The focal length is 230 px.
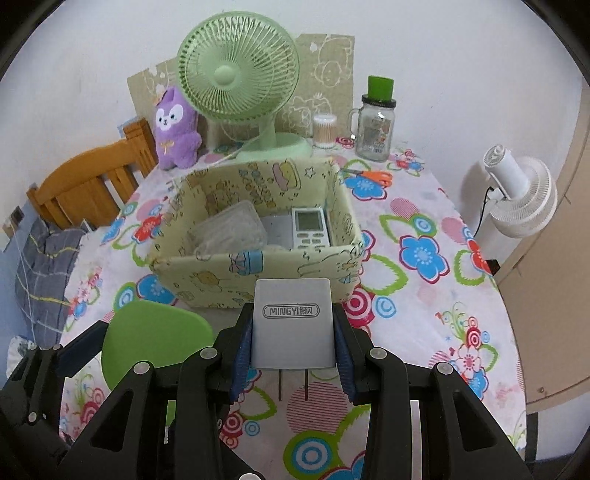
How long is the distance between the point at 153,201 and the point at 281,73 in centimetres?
35.7

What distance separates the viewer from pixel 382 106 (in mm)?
343

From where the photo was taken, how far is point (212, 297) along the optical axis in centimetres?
22.3

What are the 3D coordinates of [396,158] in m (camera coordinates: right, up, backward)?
(0.239, 0.218, -0.455)

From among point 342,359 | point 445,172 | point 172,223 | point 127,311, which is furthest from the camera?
point 445,172

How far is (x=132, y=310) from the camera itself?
0.391 ft

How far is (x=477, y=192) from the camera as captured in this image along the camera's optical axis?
630mm

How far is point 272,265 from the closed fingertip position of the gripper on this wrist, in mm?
58

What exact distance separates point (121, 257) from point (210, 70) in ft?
1.12

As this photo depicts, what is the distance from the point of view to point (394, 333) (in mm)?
220

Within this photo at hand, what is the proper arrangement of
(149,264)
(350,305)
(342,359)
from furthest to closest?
(350,305), (149,264), (342,359)

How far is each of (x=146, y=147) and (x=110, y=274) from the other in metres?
0.40

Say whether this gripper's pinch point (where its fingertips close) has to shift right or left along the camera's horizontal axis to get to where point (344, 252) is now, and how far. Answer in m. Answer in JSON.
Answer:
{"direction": "right", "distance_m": 0.039}

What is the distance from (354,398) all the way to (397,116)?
0.64m

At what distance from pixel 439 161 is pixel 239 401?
0.77 meters

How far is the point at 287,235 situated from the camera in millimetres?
299

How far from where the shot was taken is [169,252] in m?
0.21

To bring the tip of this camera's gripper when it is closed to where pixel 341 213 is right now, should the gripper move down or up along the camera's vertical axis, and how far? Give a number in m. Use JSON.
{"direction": "up", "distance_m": 0.075}

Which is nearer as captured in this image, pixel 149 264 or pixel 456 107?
pixel 149 264

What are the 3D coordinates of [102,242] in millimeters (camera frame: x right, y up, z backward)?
(-396, 21, -348)

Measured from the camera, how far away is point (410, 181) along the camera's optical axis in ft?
1.29

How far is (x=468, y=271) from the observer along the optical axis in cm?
25.7

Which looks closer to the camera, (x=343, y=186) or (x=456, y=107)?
(x=343, y=186)

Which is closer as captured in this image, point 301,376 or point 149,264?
point 149,264

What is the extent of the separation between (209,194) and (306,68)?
39.4 cm

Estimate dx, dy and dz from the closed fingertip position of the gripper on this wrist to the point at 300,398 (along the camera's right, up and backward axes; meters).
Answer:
(0.006, -0.104, -0.057)

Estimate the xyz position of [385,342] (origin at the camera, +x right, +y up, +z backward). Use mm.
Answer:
(99, -95, -214)
